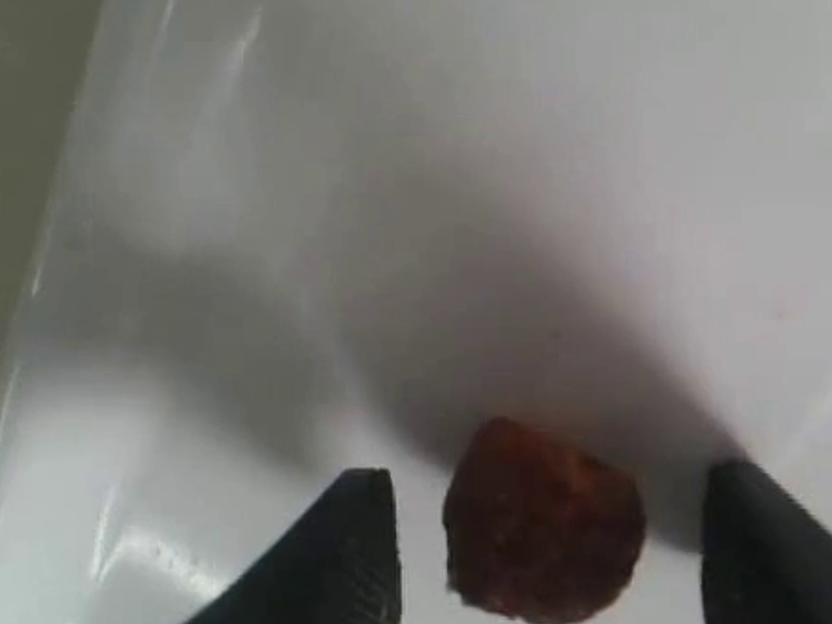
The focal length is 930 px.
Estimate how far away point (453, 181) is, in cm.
10.9
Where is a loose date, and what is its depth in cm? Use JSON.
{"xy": [546, 521], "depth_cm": 10.7}
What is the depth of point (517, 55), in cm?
10.2
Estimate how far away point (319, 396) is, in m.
0.125
